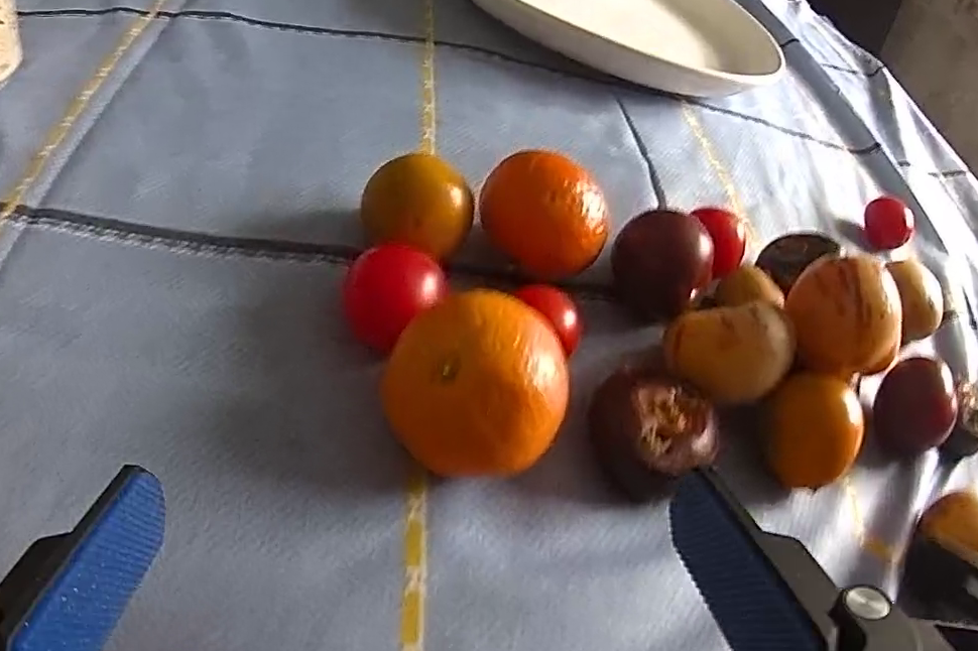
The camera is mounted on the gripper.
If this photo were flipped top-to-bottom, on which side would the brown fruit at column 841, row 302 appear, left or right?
right
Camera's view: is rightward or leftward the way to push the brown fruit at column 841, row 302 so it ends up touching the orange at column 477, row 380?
leftward
